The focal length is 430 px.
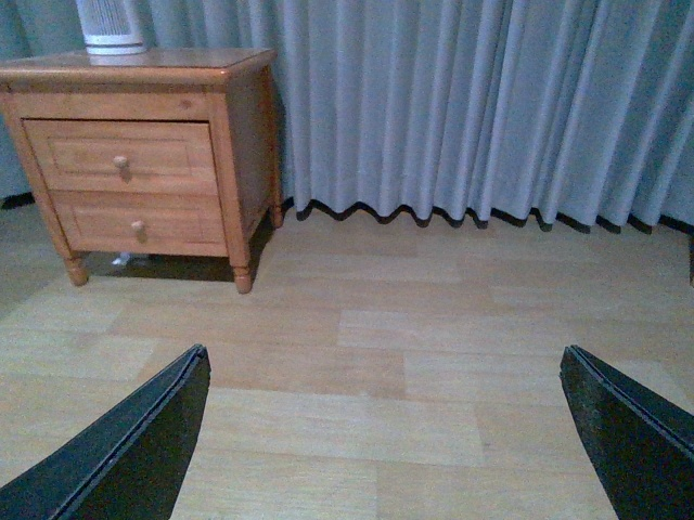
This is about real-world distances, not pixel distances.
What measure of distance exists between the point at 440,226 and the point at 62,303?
1.047 metres

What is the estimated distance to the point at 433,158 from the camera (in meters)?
1.278

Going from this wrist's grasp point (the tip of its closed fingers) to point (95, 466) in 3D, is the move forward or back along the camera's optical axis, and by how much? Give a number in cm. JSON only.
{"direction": "back", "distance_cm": 3.6}

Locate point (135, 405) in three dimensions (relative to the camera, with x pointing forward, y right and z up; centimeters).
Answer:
(7.8, -3.9, -2.6)

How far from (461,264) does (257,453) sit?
2.402 ft

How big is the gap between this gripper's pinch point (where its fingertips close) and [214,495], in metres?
0.642

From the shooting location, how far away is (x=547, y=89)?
3.743 ft

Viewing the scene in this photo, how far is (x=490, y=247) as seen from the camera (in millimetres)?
1256

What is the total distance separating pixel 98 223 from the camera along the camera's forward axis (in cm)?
97.6

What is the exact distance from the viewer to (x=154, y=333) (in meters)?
0.925

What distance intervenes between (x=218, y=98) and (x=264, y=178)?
316 mm

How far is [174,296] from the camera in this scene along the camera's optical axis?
1038 mm

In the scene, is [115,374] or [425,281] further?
[425,281]

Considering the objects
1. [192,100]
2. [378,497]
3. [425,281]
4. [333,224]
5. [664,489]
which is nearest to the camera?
[664,489]

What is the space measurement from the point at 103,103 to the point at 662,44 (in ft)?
4.310

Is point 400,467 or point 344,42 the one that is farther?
point 344,42

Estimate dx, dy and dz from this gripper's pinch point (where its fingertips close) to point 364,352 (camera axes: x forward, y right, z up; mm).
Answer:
(792, 28, -158)

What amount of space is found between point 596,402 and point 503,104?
1.231 m

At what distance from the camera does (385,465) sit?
0.673 meters

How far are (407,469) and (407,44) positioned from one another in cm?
100.9

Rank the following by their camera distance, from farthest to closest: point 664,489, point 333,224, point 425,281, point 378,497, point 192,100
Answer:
point 333,224
point 425,281
point 192,100
point 378,497
point 664,489

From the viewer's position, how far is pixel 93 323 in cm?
95.1

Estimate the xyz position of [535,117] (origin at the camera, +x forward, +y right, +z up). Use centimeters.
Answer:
(119.4, 52.3, 41.2)

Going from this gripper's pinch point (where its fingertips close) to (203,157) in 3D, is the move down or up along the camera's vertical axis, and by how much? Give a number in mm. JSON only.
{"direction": "up", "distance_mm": 241}

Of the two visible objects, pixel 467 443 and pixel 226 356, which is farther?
pixel 226 356

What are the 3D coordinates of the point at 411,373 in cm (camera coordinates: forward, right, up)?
(84.4, 12.5, -21.2)

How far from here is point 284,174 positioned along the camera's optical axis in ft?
4.437
